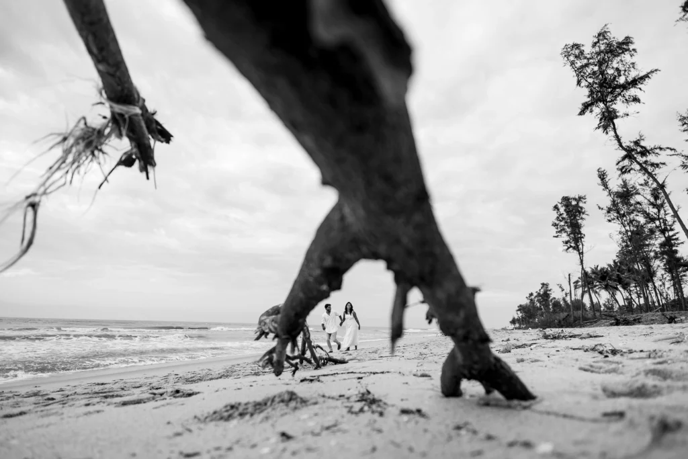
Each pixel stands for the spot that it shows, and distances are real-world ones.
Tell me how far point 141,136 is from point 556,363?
472 cm

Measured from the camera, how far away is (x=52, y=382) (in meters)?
6.43

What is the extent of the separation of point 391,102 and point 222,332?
2961 centimetres

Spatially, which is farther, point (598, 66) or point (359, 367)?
point (598, 66)

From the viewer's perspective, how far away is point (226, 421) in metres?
2.34

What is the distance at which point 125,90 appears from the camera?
7.35 feet

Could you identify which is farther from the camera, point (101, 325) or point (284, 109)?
point (101, 325)

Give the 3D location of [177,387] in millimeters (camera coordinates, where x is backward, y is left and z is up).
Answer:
(-4480, 2293, -2168)

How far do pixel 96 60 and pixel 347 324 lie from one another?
35.7 ft

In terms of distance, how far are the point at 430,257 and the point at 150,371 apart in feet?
27.9

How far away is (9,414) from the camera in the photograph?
136 inches

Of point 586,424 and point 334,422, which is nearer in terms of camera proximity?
point 586,424

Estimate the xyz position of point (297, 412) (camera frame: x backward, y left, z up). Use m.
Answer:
(-2.39, 0.34, -1.34)

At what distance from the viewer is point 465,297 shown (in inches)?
75.0

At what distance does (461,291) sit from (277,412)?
1.61 metres

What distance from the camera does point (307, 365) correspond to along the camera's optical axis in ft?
18.8

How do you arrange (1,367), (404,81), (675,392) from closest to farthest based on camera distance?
(404,81), (675,392), (1,367)

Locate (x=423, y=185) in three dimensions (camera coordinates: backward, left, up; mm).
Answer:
(-1427, -348, 191)

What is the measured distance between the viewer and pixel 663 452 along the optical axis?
4.08 ft

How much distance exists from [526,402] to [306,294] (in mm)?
1648

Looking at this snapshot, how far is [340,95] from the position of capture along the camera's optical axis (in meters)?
1.03

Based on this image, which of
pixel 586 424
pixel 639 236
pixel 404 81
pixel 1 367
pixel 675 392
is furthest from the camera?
pixel 639 236

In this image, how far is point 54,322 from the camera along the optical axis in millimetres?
40500
